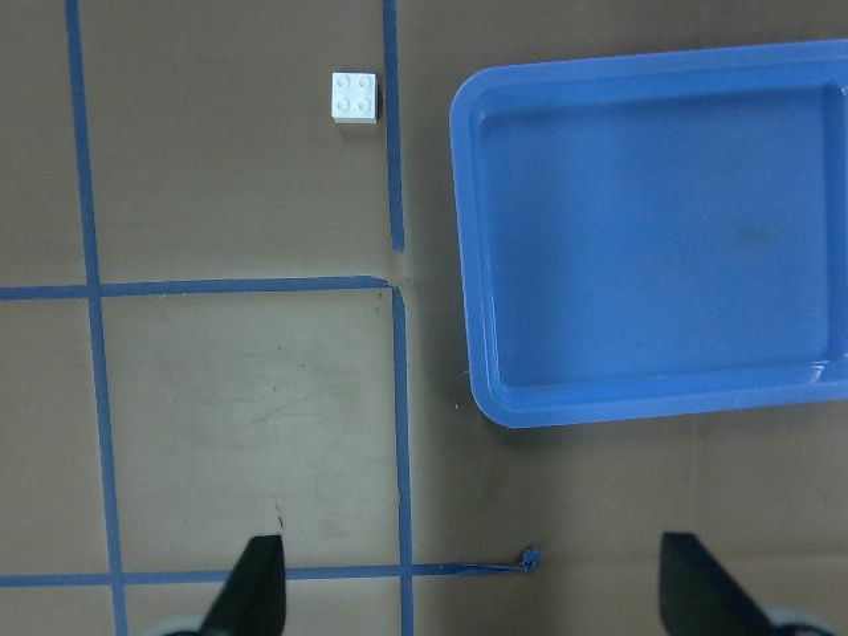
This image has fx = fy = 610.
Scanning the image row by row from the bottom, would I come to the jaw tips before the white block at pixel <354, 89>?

yes

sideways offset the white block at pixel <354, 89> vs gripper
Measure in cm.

6.9 left

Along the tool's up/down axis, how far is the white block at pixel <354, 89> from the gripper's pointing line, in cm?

19.3 up

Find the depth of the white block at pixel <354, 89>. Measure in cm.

45.3

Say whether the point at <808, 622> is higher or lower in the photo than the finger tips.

lower

